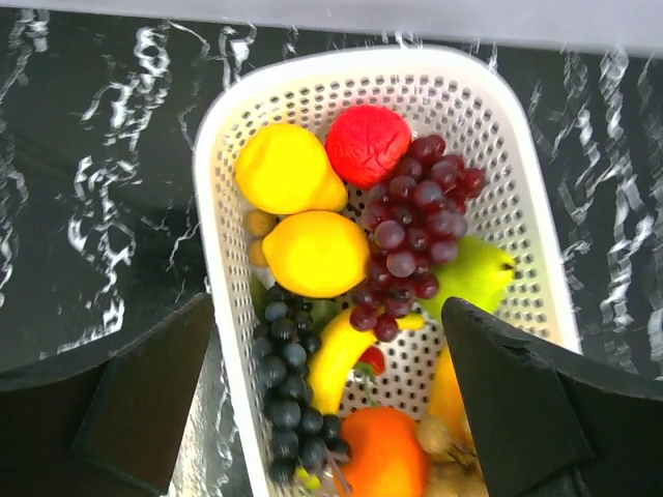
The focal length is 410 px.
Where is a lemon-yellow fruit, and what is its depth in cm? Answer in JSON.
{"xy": [316, 251], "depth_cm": 29.0}
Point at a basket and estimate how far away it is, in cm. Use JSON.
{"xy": [442, 90], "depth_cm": 31.5}
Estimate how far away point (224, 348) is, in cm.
25.7
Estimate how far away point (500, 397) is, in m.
0.10
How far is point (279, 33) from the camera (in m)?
0.37
